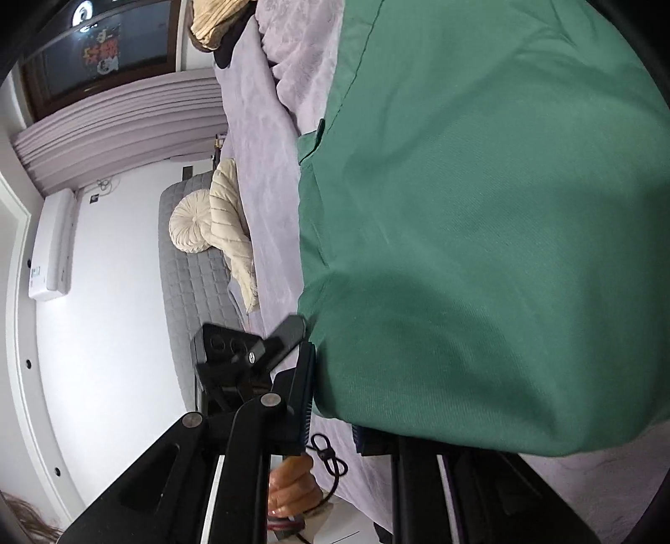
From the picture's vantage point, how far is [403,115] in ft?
0.420

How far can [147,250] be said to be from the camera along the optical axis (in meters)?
1.414

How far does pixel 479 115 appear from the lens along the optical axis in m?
0.086

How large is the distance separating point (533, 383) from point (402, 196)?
118 mm

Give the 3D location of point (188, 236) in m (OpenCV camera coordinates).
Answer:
(-0.768, -0.271, 1.245)

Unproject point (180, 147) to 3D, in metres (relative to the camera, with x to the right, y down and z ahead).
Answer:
(-1.213, -1.139, 1.634)

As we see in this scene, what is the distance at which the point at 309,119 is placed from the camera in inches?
11.23

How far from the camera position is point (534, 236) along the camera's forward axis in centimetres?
7.5

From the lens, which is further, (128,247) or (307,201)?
(128,247)

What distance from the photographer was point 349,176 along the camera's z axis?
182mm

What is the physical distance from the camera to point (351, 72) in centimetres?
16.0

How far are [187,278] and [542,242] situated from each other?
59.63 inches

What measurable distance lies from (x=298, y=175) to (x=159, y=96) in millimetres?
1714

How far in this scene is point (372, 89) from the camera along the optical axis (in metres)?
0.146

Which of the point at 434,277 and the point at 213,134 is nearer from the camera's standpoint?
the point at 434,277

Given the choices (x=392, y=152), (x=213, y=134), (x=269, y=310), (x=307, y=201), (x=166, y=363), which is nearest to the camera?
(x=392, y=152)

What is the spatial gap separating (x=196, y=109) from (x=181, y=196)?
2.198ft
